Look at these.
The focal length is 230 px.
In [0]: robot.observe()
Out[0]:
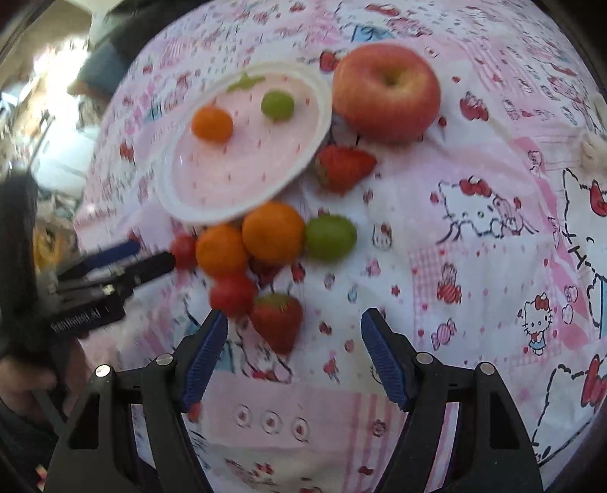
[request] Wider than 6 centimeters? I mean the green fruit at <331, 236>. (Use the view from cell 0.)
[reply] No
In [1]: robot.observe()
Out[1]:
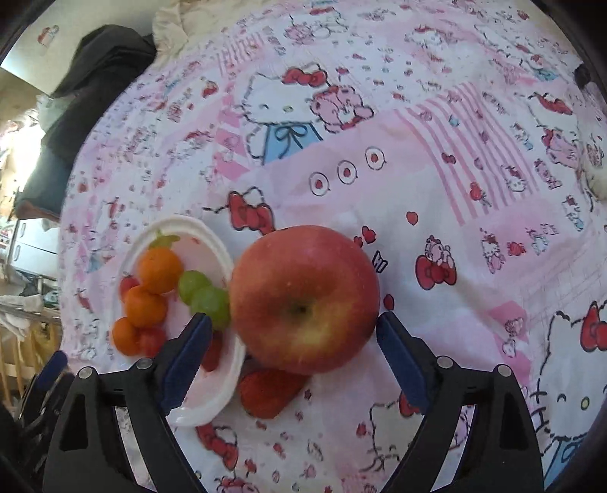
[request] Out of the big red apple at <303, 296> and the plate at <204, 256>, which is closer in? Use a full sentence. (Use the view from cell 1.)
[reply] Comparing the big red apple at <303, 296> and the plate at <204, 256>, the smaller distance from the camera belongs to the big red apple.
